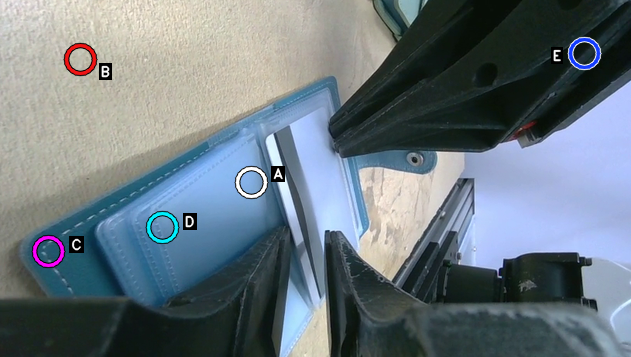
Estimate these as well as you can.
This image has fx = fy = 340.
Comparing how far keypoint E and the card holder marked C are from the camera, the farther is keypoint E.
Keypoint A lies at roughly 13.5 centimetres from the camera.
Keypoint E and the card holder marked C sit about 16.3 centimetres from each other.
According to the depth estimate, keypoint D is 10.2 centimetres from the camera.
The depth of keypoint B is 8.8 centimetres.
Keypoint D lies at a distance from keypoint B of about 5.1 centimetres.
